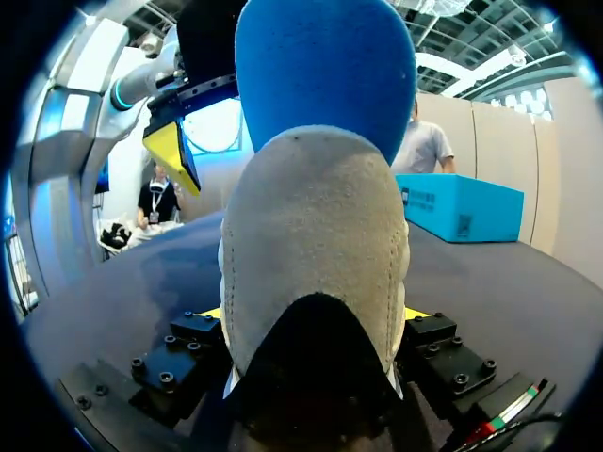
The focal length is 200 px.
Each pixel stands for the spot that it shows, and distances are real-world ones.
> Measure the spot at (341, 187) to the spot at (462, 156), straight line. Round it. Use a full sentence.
The vector from the spot at (341, 187) to the spot at (462, 156) has a length of 215 centimeters.
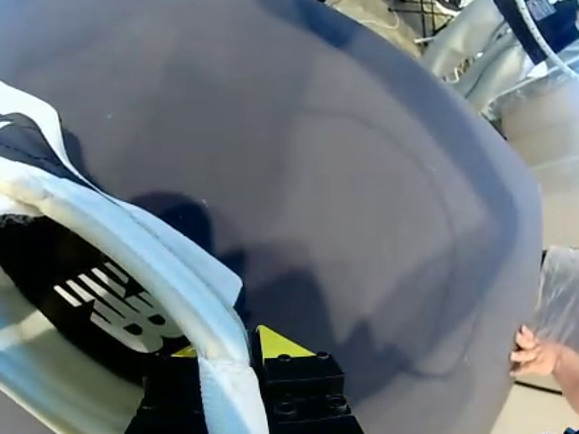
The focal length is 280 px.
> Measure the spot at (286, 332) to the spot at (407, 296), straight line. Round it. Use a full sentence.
The vector from the spot at (286, 332) to the spot at (407, 296) has a length of 13 centimeters.
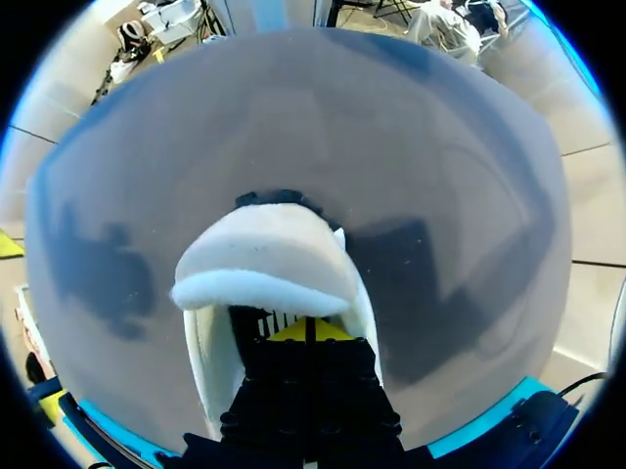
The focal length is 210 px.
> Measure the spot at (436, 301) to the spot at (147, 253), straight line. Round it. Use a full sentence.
The vector from the spot at (436, 301) to the spot at (147, 253) has a length of 28 centimeters.
